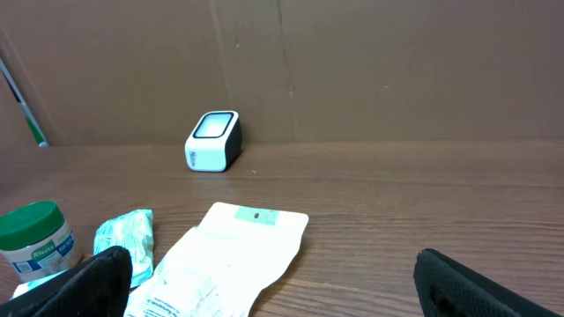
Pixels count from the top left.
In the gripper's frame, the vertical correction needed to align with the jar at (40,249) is 16 centimetres down.
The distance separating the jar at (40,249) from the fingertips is 37 centimetres.
